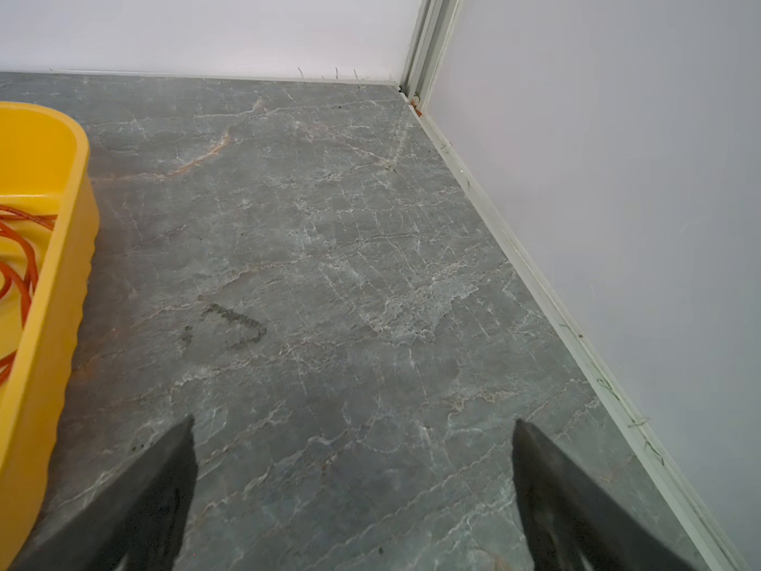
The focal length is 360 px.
Input: Left of the end effector or right of it, where's the yellow tub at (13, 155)? Answer in a sentence.
Output: To reach the yellow tub, the hand has to go left.
Input: What is the remaining forward travel for the fingers to reach the yellow tub? Answer in a sentence.
Output: To be level with the yellow tub, the gripper must still advance 0.172 metres.
